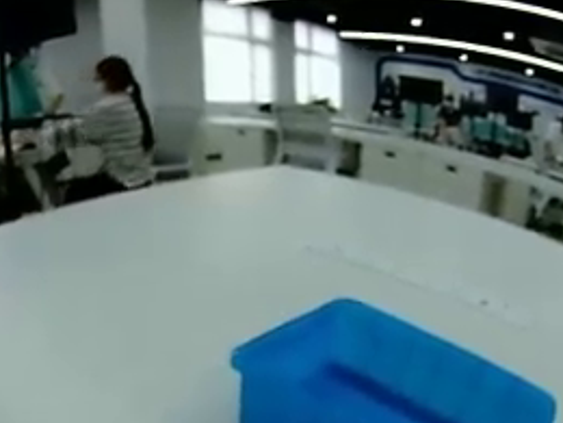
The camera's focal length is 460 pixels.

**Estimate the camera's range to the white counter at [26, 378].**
Looks like 0.27m.

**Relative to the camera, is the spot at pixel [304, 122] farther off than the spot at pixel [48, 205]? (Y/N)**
Y

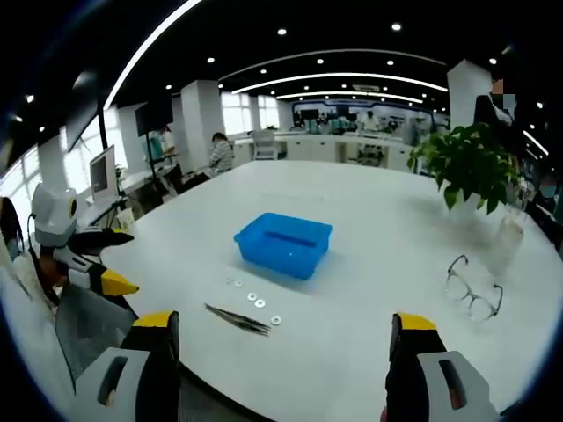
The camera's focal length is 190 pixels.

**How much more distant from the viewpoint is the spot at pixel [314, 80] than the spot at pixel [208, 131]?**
Just about 0.69m.

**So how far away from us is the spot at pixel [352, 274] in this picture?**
About 0.31m from the camera.

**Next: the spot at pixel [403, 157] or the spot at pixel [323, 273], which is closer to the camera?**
Should be the spot at pixel [323, 273].

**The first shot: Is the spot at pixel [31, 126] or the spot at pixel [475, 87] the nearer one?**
I'd say the spot at pixel [31, 126].

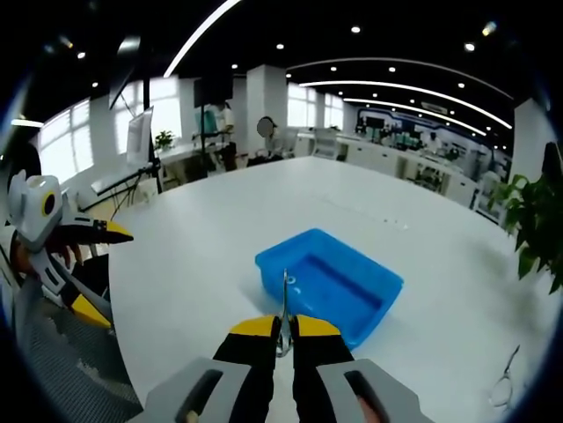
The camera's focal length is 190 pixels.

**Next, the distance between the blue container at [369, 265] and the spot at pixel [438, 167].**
That's roughly 2.74m.

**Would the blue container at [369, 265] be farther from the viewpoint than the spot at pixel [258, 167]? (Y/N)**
N

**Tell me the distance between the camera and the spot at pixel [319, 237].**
Somewhere near 0.29m.

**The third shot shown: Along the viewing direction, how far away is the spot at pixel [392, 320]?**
I'd say 0.20m.

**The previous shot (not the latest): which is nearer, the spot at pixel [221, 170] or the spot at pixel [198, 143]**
It's the spot at pixel [221, 170].

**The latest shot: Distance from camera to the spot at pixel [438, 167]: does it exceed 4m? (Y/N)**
N

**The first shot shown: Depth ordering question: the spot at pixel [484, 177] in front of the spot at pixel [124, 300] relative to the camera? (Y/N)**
N

